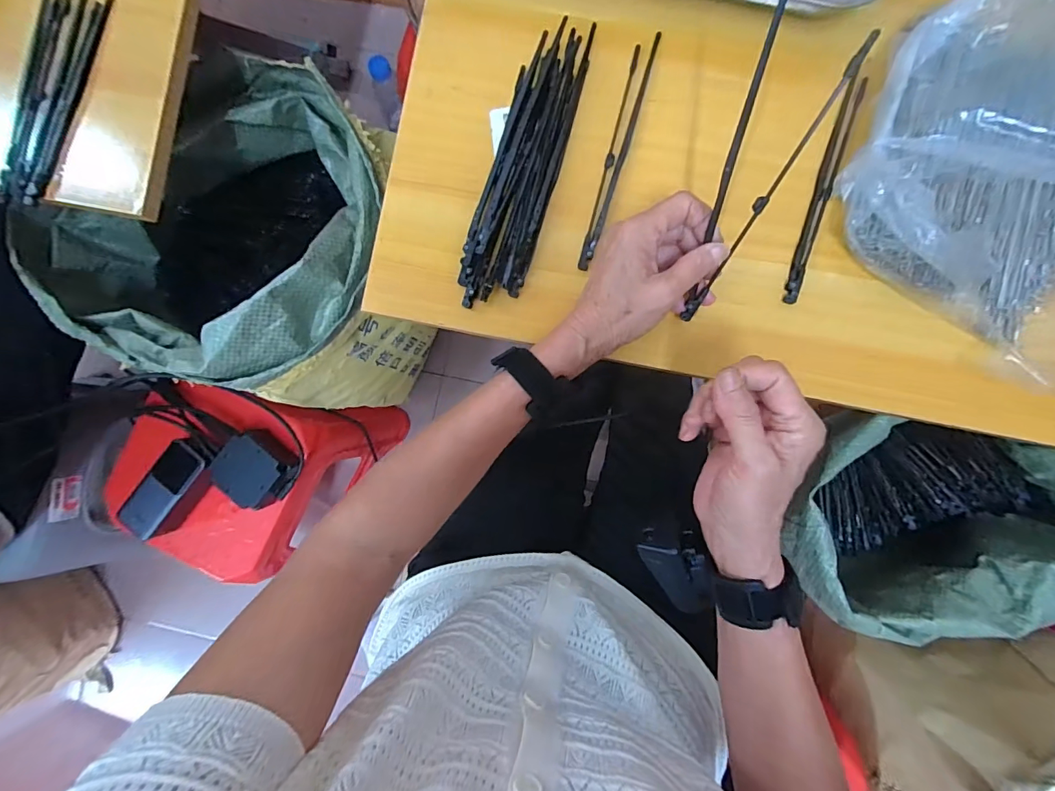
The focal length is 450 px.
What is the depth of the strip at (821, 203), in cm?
33.3
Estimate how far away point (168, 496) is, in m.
0.559
